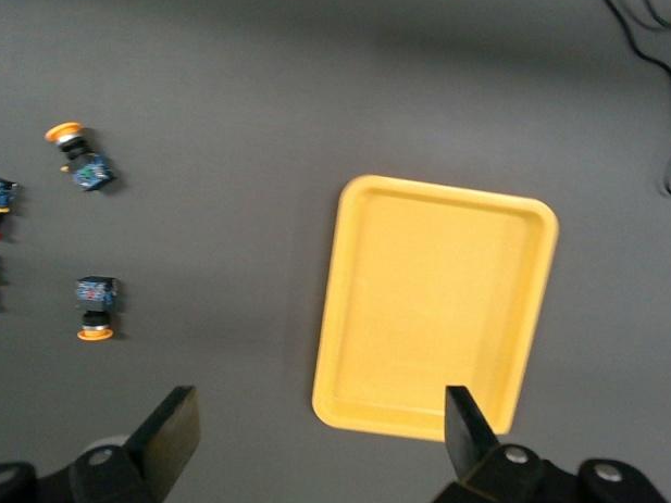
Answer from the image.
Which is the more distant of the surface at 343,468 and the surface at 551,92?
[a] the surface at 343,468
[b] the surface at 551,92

[a]

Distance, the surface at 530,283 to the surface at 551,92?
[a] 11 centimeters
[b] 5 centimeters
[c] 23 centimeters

[c]

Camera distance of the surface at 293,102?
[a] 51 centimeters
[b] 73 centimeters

[a]

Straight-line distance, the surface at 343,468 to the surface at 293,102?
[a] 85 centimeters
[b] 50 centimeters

[b]

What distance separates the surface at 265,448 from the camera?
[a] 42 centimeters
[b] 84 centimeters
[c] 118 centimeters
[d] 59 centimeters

[d]

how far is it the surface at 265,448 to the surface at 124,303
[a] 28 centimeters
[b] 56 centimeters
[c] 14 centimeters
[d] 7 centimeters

[a]

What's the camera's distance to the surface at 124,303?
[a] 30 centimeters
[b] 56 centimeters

[b]

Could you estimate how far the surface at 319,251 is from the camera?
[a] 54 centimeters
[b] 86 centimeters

[a]

